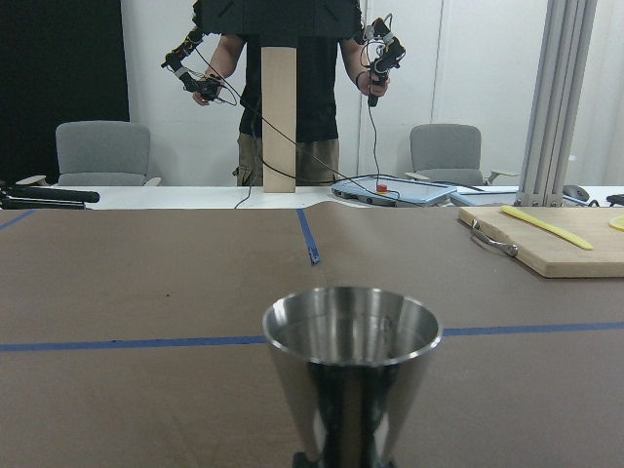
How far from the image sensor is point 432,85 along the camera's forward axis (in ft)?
8.443

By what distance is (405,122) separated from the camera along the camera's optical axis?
8.576ft

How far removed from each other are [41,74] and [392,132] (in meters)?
1.834

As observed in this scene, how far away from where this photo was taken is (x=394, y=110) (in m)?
2.586

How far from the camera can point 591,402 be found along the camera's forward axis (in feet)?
0.916

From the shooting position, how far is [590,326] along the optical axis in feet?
1.220

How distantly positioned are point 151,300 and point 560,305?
0.366m

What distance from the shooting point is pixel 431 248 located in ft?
1.814

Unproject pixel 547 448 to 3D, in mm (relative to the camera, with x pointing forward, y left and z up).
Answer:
(241, -126, -114)

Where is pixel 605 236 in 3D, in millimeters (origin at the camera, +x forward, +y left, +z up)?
(557, -361, 0)

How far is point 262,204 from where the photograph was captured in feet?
3.869

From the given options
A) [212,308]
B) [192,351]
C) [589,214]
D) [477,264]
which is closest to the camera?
[192,351]

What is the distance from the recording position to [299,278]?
0.456 m

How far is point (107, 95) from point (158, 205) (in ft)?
4.671

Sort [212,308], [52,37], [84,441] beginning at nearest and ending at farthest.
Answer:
[84,441], [212,308], [52,37]

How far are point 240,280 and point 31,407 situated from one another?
213mm

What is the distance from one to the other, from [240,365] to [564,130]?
25.26 inches

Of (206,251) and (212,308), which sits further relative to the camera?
(206,251)

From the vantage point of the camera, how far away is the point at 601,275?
0.466 metres

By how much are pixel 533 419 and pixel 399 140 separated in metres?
2.499

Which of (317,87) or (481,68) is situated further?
(481,68)

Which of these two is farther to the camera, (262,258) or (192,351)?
(262,258)

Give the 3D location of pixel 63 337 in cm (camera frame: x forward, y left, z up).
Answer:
(34.0, 18.7, -7.6)
